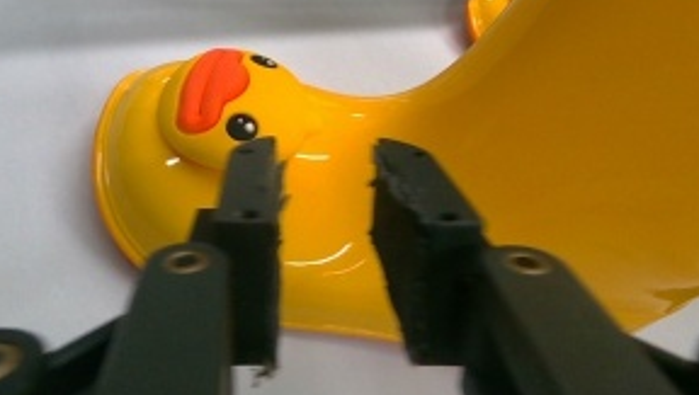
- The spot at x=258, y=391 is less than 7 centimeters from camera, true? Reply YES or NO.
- NO
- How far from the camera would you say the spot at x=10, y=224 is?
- I'd say 14.9 centimeters.
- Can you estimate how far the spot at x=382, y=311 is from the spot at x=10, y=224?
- Approximately 12.1 centimeters.
